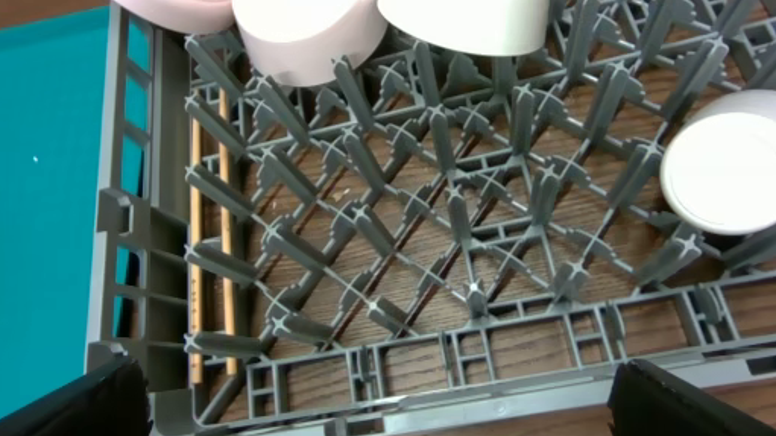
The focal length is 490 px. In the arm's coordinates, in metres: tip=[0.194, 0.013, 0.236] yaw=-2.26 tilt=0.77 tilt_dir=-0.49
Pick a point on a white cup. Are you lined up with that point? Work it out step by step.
White cup: at (750, 155)
Where the gripper would land if lowered straight down: (450, 376)
Offset right in the picture ≈ 0.144 m
Offset up in the picture ≈ 0.095 m
Picture right, in the arm's axes = (cos(yaw), sin(yaw)) = (cos(-2.26), sin(-2.26)) = (-0.636, -0.772)
Picture up, in the arm's axes = (-sin(yaw), cos(yaw)) = (0.772, -0.636)
Move = offset right · picture right + offset up · picture up = 0.144 · (-0.636, -0.772) + 0.095 · (0.772, -0.636) = (-0.018, -0.172) m
New position = tip + move = (0.194, 0.013) + (-0.018, -0.172) = (0.176, -0.159) m
Length of the move = √((-0.018)² + (-0.172)²) = 0.173 m
Lined up (within 0.02 m)? 0.173 ≥ 0.02, so no
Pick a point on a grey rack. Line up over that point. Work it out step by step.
Grey rack: at (460, 110)
Where the gripper would land if lowered straight down: (450, 376)
Offset right in the picture ≈ 0.015 m
Offset up in the picture ≈ 0.183 m
Picture right, in the arm's axes = (cos(yaw), sin(yaw)) = (cos(-2.26), sin(-2.26)) = (-0.636, -0.772)
Picture up, in the arm's axes = (-sin(yaw), cos(yaw)) = (0.772, -0.636)
Move = offset right · picture right + offset up · picture up = 0.015 · (-0.636, -0.772) + 0.183 · (0.772, -0.636) = (0.132, -0.128) m
New position = tip + move = (0.194, 0.013) + (0.132, -0.128) = (0.326, -0.115) m
Length of the move = √(0.132² + (-0.128)²) = 0.184 m
Lined up to begin with (within 0.02 m)? 0.184 ≥ 0.02, so no
